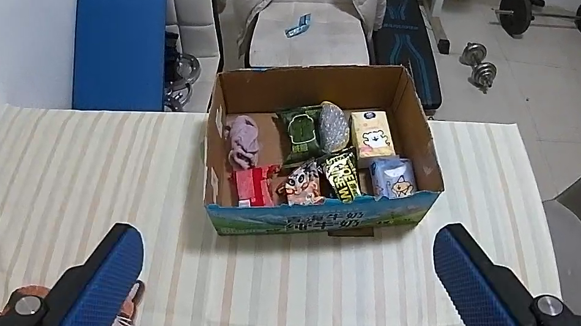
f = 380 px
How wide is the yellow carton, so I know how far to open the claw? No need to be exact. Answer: Looks like 66 mm.
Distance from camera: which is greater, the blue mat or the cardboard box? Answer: The blue mat is the more distant one.
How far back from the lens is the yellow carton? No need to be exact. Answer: Estimated at 606 mm.
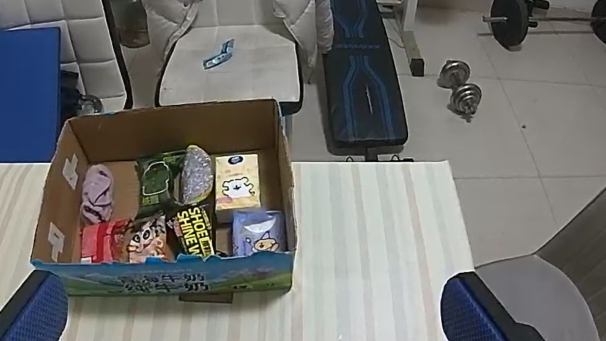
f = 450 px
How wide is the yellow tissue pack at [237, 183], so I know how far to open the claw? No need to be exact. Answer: Looks like 61 mm.
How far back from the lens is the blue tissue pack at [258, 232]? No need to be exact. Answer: Estimated at 586 mm.
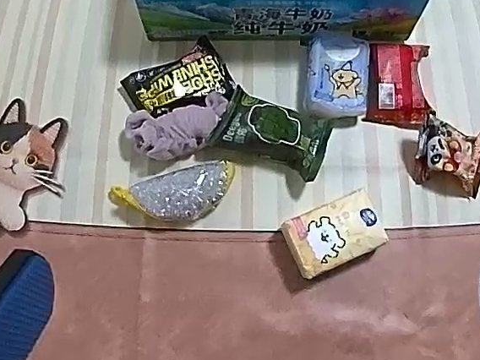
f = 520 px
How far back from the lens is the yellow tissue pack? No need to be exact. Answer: Estimated at 498 mm.
